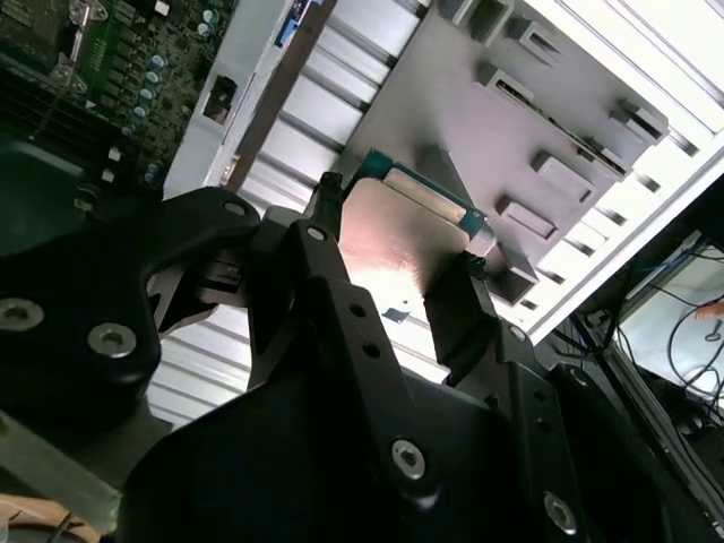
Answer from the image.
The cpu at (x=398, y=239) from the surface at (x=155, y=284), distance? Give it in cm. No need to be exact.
approx 8 centimetres
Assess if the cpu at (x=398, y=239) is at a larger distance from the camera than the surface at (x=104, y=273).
Yes.
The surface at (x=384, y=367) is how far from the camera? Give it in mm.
76 millimetres.
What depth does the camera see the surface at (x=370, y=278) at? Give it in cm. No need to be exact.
The camera is 15 centimetres from the surface at (x=370, y=278).
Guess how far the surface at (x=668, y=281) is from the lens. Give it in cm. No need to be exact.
The depth is 132 centimetres.
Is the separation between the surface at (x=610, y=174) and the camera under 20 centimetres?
No.
